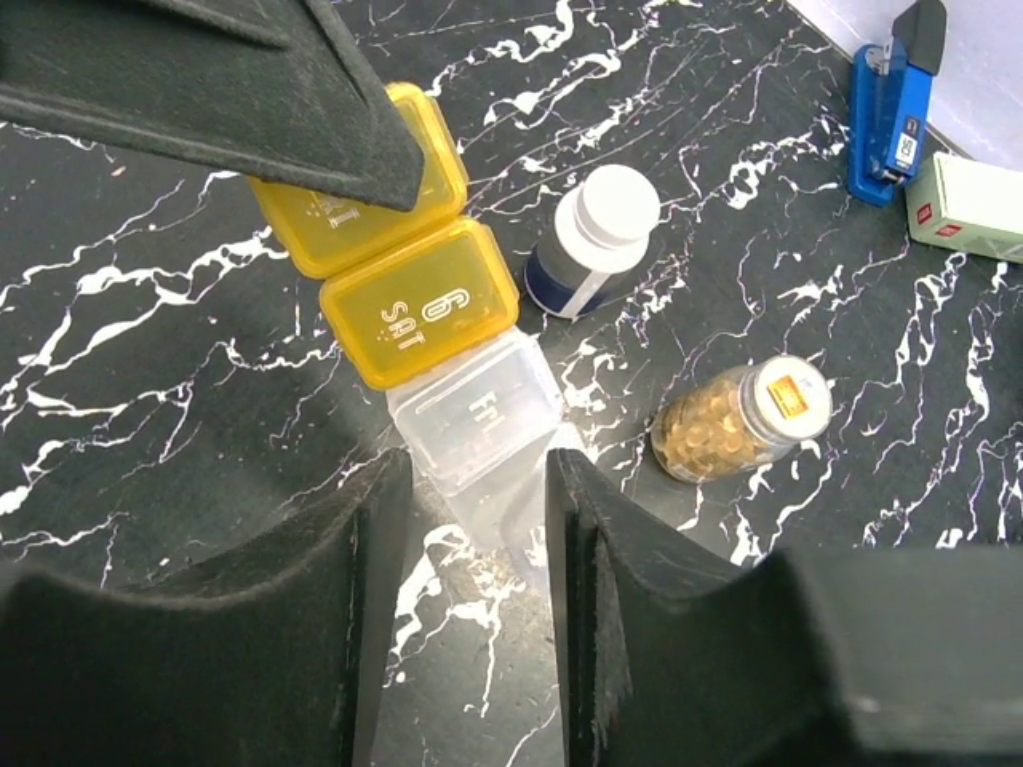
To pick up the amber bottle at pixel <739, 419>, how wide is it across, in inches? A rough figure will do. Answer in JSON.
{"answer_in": 2}
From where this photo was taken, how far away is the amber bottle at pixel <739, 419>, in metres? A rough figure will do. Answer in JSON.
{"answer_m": 0.29}
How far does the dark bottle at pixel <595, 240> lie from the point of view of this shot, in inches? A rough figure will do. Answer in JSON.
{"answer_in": 12}
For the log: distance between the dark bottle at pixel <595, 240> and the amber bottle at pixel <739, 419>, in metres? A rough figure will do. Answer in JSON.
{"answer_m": 0.11}
